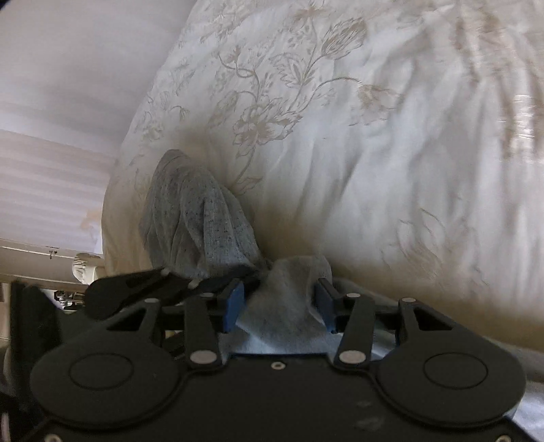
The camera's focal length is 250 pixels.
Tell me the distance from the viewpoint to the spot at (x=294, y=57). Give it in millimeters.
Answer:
235
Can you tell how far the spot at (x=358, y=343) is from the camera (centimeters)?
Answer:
6.2
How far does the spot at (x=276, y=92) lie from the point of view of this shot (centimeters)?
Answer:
24.5
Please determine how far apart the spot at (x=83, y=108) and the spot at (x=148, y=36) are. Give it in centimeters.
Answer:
57.1
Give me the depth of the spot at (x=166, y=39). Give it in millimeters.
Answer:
1117
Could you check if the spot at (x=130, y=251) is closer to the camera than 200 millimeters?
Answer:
No
